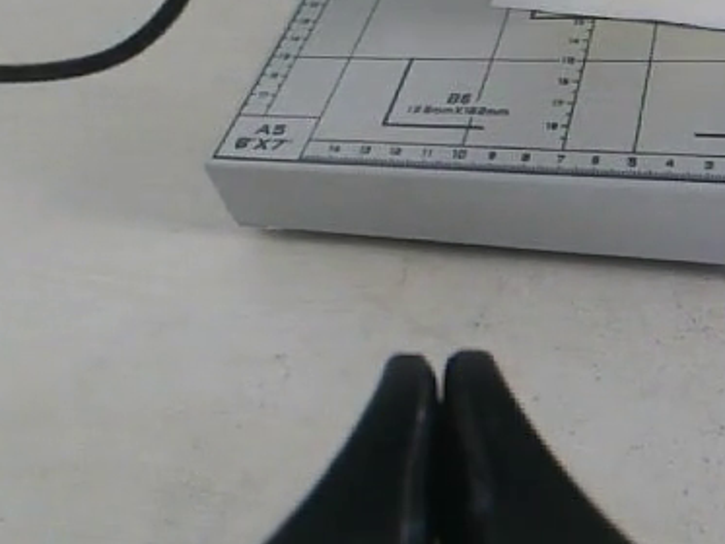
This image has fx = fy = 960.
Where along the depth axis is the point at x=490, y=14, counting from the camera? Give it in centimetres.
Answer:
31.6 cm
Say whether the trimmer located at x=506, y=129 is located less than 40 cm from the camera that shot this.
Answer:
Yes
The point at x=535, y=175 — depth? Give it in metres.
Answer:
0.265 m
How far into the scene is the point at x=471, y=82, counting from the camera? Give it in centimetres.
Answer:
29.7 cm
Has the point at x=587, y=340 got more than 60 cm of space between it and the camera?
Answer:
No
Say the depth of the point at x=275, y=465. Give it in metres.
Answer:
0.275 m
